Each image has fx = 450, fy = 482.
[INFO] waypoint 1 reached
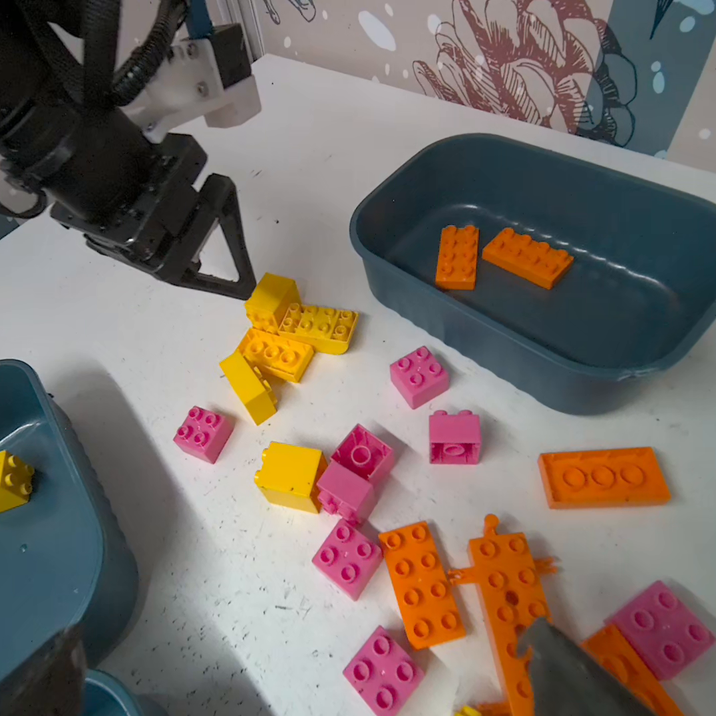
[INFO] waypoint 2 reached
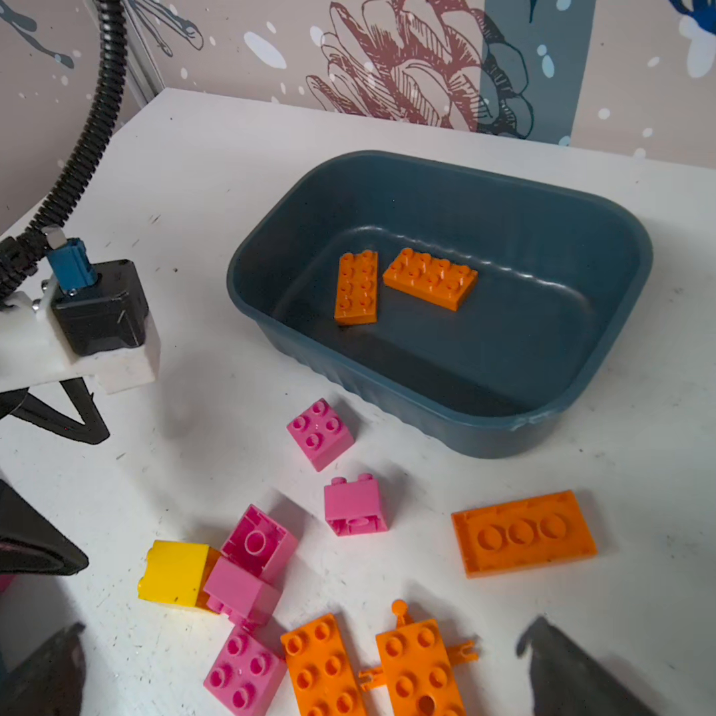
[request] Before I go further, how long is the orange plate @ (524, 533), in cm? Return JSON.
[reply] {"answer_cm": 6.4}
